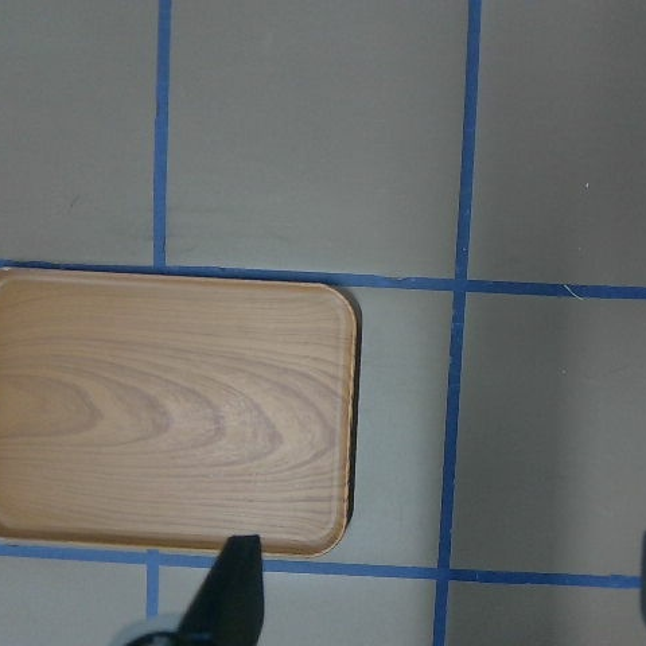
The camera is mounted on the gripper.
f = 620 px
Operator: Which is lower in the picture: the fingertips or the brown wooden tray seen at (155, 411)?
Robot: In the picture, the fingertips appear lower than the brown wooden tray seen at (155, 411).
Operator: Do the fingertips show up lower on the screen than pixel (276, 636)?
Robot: No.
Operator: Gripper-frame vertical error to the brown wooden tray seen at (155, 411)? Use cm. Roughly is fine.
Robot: The gripper's vertical error to the brown wooden tray seen at (155, 411), expressed in its own frame, is 5 cm down.
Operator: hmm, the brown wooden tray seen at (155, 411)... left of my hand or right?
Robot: Horizontally, the brown wooden tray seen at (155, 411) is offset from the gripper to the left.
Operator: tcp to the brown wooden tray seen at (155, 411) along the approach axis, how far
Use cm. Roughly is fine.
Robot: For the fingertips to be even with the brown wooden tray seen at (155, 411), the arm must advance 35 cm.
